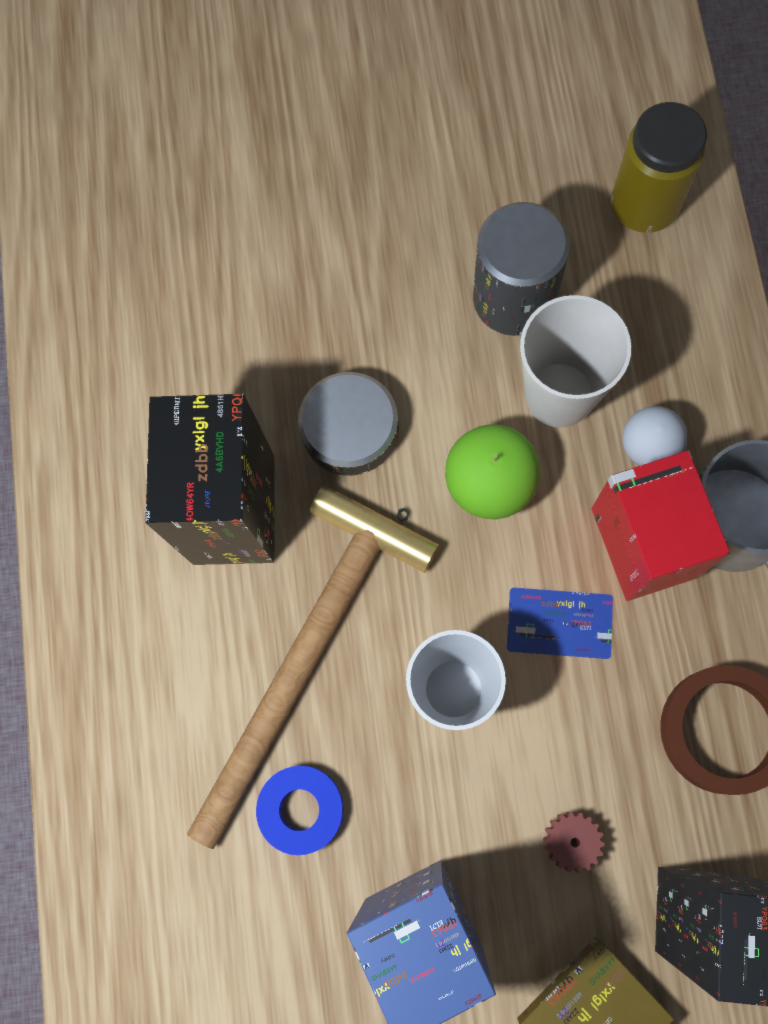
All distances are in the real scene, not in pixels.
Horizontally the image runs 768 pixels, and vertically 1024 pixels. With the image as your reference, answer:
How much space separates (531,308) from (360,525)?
0.231 metres

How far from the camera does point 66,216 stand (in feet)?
3.380

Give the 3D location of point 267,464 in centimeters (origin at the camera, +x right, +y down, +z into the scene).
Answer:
(-9.7, -4.0, 92.1)

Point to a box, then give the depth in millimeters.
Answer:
(210,479), 794 millimeters

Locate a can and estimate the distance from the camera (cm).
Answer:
(518, 265), 88.0 cm

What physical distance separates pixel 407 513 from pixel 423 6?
503 millimetres

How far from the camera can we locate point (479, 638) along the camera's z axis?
2.704ft

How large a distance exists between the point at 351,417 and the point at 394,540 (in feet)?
0.364

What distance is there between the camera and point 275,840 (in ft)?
2.867

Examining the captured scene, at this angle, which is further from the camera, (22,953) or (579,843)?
(22,953)

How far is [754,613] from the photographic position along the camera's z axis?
91.8 centimetres

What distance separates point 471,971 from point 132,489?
0.499 m

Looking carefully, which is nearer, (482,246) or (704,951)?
(704,951)

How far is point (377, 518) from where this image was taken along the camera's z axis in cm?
92.5

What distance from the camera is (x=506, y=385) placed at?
97.3cm

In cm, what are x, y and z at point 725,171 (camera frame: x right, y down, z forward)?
(31.2, -31.1, 101.2)

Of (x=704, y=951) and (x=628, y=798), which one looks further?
(x=628, y=798)

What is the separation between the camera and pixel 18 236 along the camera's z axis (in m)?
1.028

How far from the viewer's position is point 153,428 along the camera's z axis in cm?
80.5
